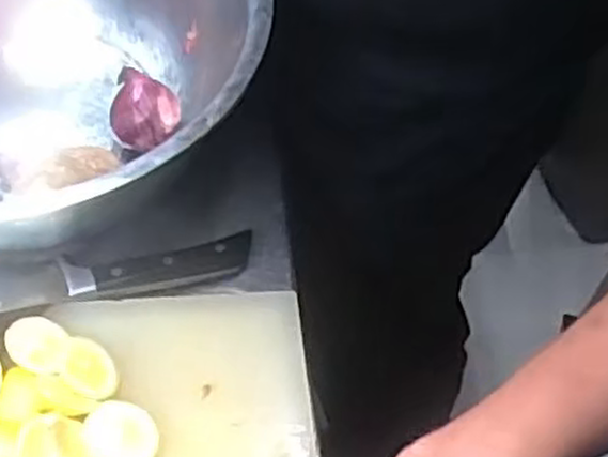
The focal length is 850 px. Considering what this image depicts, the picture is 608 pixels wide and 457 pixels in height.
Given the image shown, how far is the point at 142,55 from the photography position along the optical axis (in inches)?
28.33

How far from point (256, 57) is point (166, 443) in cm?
24.9

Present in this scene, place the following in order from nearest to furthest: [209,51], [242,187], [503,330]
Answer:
[242,187]
[209,51]
[503,330]

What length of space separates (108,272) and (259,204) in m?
0.144

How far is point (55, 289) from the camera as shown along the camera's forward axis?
551 mm

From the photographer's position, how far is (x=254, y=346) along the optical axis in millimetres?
545

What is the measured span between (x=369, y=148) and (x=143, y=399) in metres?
0.308

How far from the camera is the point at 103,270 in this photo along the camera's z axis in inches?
21.93

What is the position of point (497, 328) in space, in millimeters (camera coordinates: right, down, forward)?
(401, 213, 1840)

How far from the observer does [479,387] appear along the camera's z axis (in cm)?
184.3

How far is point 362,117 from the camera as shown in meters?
0.701

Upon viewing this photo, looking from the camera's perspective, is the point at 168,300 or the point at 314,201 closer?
the point at 168,300

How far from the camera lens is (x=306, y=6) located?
2.197 ft

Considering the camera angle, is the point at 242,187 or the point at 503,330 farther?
the point at 503,330

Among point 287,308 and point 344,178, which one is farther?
point 344,178

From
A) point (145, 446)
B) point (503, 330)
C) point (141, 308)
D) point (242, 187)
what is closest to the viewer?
point (145, 446)

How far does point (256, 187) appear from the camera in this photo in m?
0.668

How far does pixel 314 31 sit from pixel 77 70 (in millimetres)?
207

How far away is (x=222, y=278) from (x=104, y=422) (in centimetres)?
14.9

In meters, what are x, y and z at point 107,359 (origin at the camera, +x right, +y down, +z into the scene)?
(-0.123, 0.081, 0.517)

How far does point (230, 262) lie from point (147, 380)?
0.115 m

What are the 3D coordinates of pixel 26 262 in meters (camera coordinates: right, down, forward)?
(-0.187, 0.022, 0.557)

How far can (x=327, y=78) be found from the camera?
2.296ft
